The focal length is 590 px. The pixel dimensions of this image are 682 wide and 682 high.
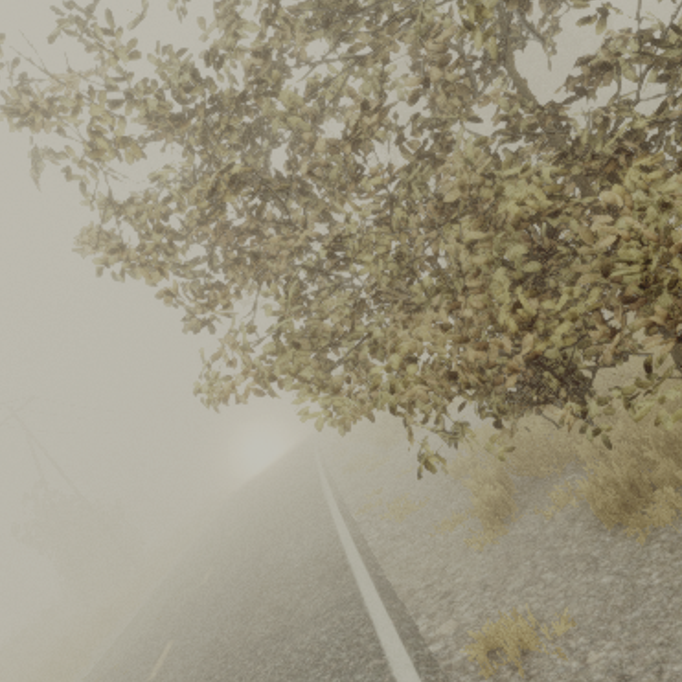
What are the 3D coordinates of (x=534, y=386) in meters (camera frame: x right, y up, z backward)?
(1.32, -0.35, -4.40)

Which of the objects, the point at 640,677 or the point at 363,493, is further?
the point at 363,493

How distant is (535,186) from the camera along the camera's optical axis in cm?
353

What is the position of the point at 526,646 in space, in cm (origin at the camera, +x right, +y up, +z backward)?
(124, -209, -405)

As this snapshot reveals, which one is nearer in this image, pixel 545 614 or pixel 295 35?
pixel 295 35

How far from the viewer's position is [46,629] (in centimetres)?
2817

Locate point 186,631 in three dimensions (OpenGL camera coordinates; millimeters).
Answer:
(-2705, -5112, -9585)

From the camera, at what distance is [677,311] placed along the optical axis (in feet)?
11.8

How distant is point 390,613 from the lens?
5.63 metres

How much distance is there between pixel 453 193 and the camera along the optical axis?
3710mm

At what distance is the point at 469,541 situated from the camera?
638cm

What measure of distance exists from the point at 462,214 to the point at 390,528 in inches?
239

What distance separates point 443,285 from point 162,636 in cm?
962

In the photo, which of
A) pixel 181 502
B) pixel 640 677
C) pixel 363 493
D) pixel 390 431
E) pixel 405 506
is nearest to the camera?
pixel 640 677

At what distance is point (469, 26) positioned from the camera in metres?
3.04

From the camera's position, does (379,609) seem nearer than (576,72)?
Yes

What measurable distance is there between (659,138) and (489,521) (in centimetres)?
388

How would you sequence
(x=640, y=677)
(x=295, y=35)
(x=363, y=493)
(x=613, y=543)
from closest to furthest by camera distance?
(x=640, y=677) < (x=295, y=35) < (x=613, y=543) < (x=363, y=493)

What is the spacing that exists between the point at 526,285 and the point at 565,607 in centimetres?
230

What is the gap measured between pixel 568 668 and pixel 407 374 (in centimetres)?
205

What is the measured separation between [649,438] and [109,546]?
109ft

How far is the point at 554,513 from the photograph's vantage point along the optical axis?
5.89 m

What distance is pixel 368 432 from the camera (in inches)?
819
